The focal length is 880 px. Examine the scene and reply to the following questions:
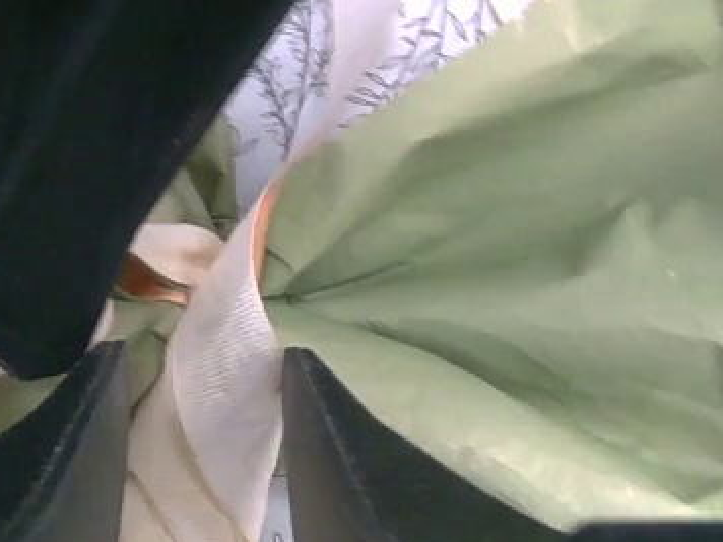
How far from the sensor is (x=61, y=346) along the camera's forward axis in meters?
0.13

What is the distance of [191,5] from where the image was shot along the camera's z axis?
0.10 meters

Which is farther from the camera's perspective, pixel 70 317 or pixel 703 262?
pixel 703 262

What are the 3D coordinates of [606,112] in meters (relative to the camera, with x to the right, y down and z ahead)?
(0.041, -0.027, 0.158)

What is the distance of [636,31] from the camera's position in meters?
0.15

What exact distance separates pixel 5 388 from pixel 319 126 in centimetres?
11.5

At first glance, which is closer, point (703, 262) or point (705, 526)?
point (705, 526)

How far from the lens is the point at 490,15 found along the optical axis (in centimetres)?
22.8

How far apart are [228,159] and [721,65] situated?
0.405 ft

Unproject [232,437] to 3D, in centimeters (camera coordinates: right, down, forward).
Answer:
(-2.3, 2.9, 15.3)

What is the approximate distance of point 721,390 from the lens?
14.8 cm

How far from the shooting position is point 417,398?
0.15 meters

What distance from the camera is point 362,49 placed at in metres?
0.23

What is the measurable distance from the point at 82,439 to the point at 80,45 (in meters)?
0.04

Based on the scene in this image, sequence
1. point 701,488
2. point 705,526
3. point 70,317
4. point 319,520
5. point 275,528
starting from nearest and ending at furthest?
point 705,526 → point 319,520 → point 70,317 → point 701,488 → point 275,528

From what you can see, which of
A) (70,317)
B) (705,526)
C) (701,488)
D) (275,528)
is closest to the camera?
(705,526)

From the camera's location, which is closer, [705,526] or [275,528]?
[705,526]

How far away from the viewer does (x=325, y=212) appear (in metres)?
0.16

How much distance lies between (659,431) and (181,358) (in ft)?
0.27

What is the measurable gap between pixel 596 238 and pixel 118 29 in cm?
9.5

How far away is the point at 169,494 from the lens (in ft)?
0.52

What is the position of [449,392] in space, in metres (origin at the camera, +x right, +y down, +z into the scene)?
(0.014, 0.021, 0.155)
